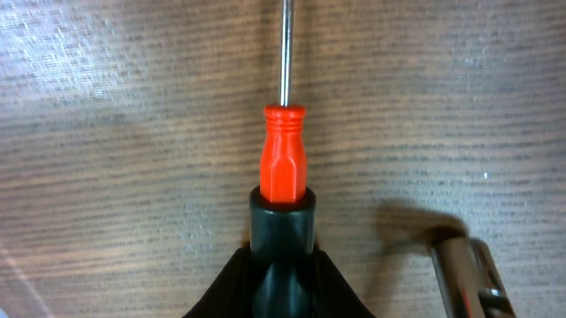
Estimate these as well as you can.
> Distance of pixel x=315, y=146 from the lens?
0.08 m
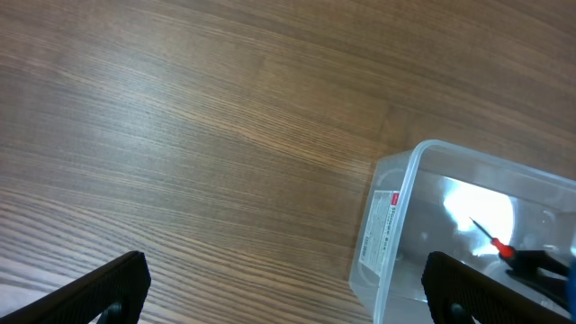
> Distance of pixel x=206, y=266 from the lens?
0.32 m
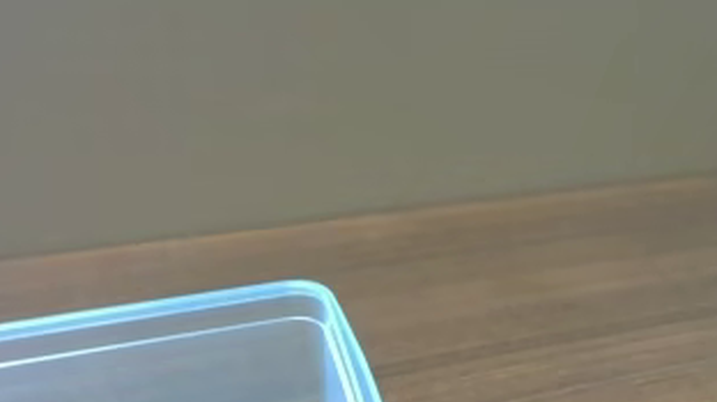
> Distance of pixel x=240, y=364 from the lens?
0.33 m
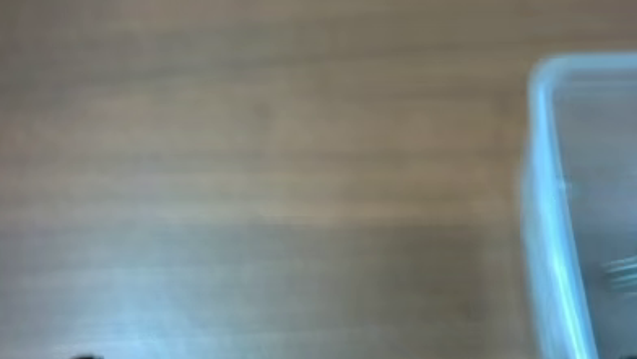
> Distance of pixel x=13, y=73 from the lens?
0.44 m
